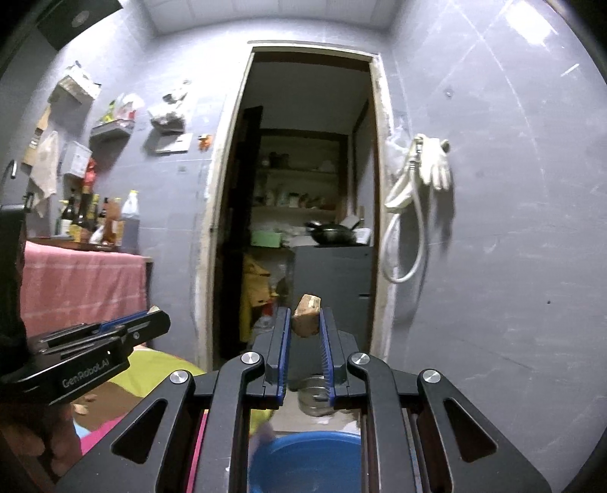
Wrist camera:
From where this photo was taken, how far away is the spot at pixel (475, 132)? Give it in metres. Roughly 0.471 m.
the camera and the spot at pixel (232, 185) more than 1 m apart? Yes.
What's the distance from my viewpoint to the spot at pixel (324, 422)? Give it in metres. Roughly 0.898 m.
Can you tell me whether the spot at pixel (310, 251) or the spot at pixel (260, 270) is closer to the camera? The spot at pixel (310, 251).
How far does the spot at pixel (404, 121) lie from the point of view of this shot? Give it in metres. Roughly 0.885 m.
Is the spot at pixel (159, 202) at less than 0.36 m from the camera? No.
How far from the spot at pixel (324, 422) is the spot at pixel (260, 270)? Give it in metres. Roughly 1.215 m.
